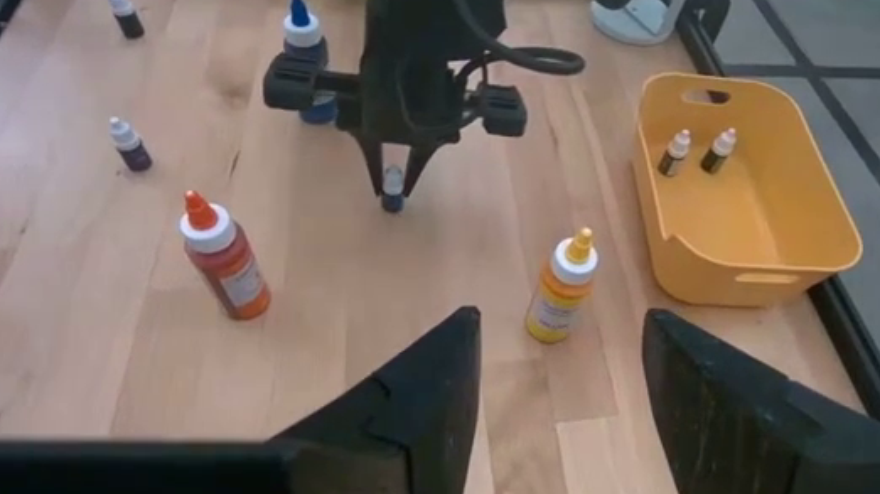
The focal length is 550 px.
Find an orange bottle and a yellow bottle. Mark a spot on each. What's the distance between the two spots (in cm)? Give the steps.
Orange bottle: at (218, 245), depth ~ 32.2 cm
Yellow bottle: at (563, 292), depth ~ 35.1 cm
Offset across the image ~ 20.9 cm
Depth offset = 35.1 - 32.2 = 2.9 cm
Total distance = sqrt(offset across the image**2 + depth offset**2) = sqrt(20.9**2 + 2.9**2) = 21.1 cm
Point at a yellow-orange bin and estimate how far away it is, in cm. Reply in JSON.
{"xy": [751, 228], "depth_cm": 49.6}
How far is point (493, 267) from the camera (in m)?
0.441
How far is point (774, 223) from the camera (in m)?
0.486
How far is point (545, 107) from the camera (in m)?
0.559
